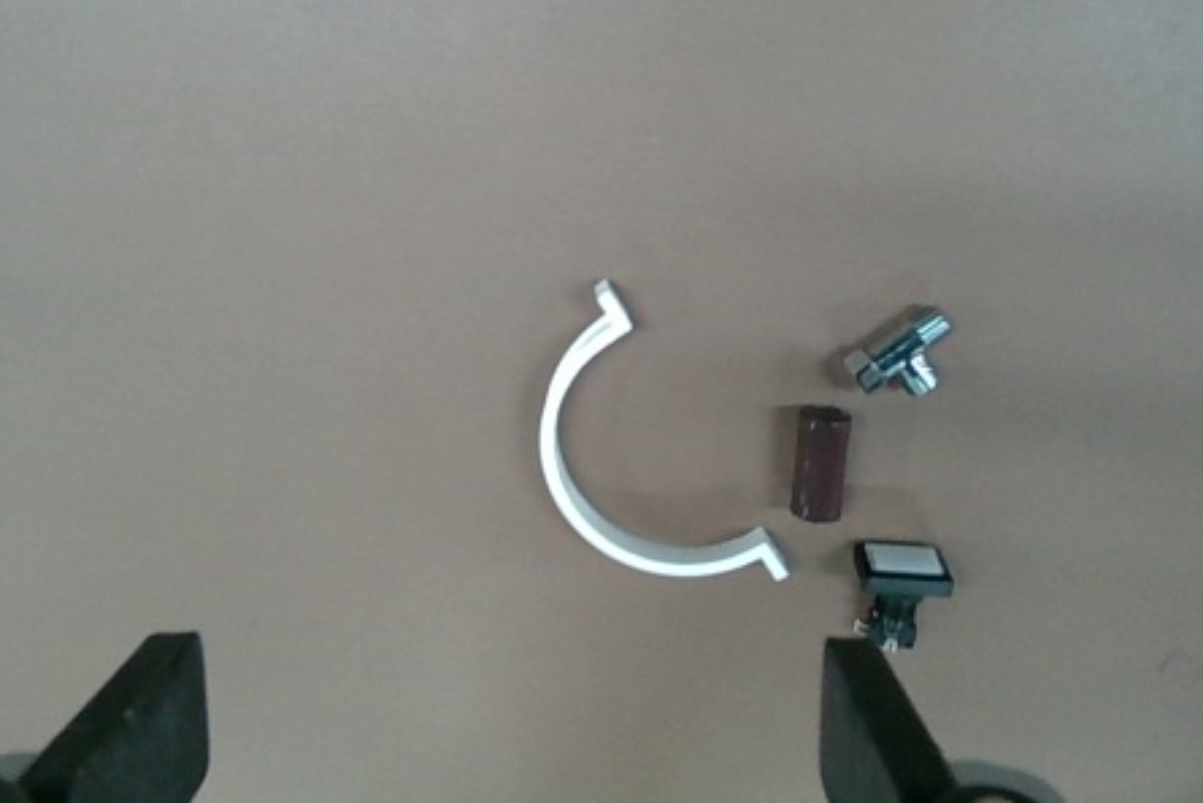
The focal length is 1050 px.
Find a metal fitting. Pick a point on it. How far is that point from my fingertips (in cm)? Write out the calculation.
Where the fingertips would meet: pixel (513, 697), depth ≈ 16.4 cm
Metal fitting: pixel (890, 355), depth ≈ 57.1 cm
Forward = object depth - fingertip depth = 57.1 - 16.4 = 40.7 cm
Right of the fingertips ≈ 18.0 cm
Down from the fingertips ≈ -3.2 cm
Distance = √(forward² + right² + down²) = √(40.7² + 18.0² + (-3.2)²) = 44.6 cm
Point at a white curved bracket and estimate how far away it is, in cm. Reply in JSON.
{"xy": [752, 547], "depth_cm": 59.9}
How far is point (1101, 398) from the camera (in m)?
0.590
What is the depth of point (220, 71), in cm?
57.2
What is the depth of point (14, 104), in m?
0.581
